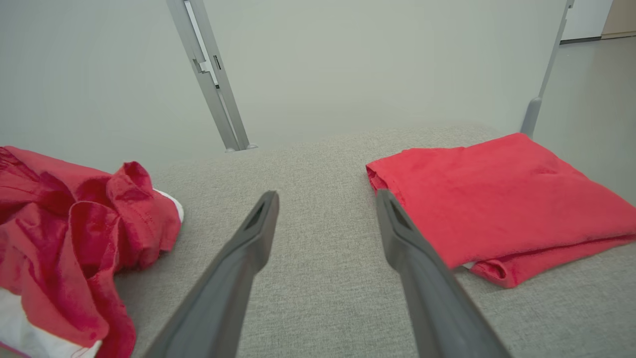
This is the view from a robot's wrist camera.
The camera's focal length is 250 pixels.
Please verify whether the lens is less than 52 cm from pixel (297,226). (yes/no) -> Yes
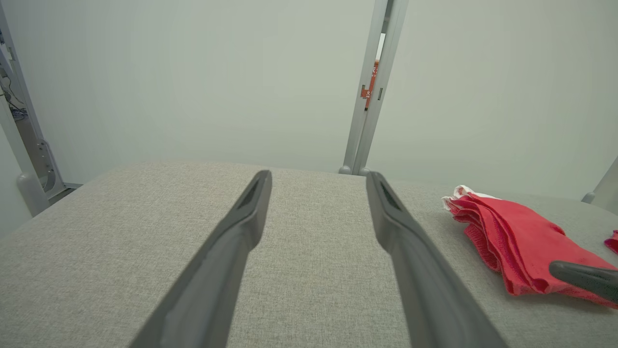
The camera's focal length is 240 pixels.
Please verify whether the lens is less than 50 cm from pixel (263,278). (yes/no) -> Yes
